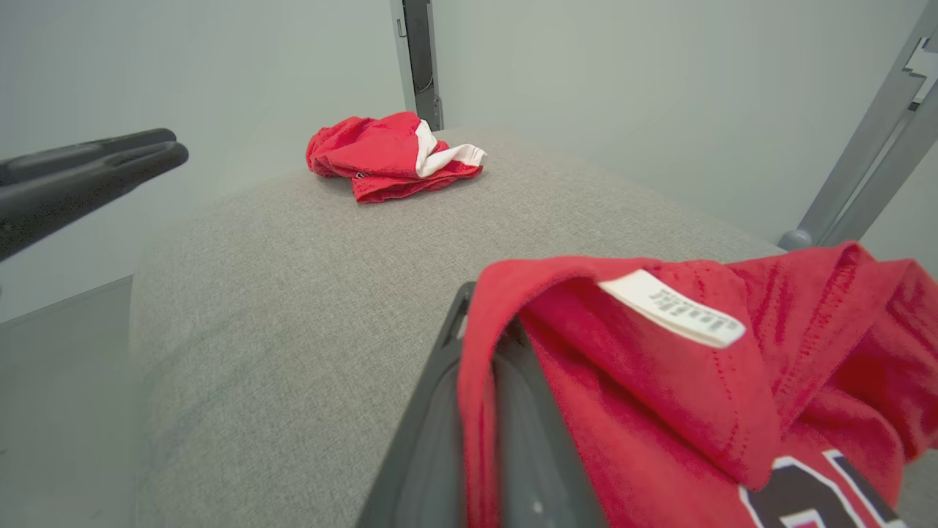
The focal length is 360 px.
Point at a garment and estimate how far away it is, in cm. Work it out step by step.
Pixel: (385, 152)
Opposite edges: (308, 165), (481, 149)
Size in pixels = √((481 - 308)² + (165 - 149)²) = 174 px
Real size ≈ 19.0 cm
Distance from the camera = focal length · real size / size in pixels = 360 · 19.0 / 174 = 39.3 cm
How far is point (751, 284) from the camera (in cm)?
13.3
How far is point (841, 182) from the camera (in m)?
0.471
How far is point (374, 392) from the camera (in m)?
0.208
